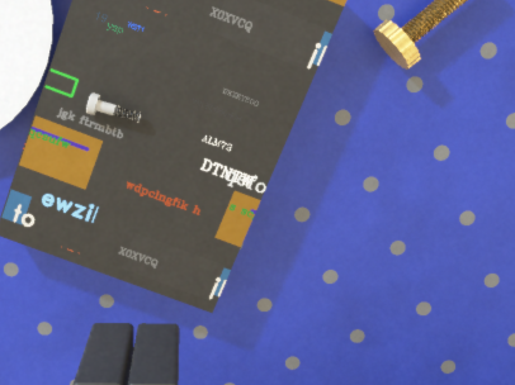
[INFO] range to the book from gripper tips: 8.7 inches.
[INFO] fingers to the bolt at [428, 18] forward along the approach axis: 8.9 inches.
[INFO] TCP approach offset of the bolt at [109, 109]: 8.2 inches.
